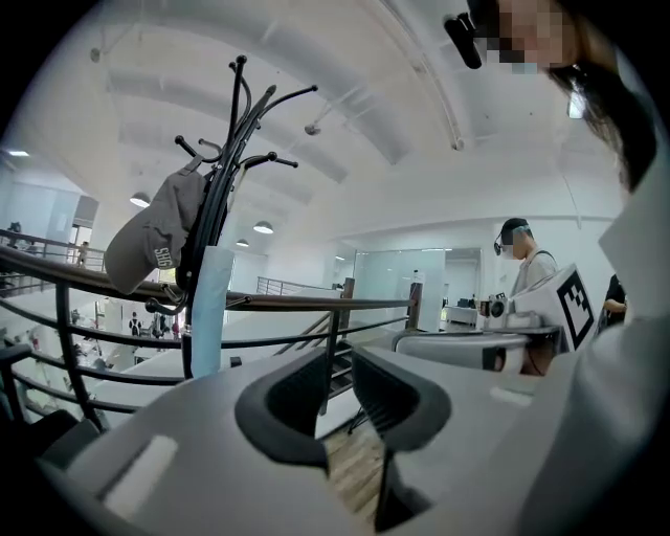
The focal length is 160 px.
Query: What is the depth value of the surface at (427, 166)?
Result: 2.19 m
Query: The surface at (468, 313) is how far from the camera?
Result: 4.86 m
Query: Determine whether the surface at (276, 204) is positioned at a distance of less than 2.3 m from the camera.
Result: no
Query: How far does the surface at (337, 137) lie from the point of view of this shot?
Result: 2.30 m
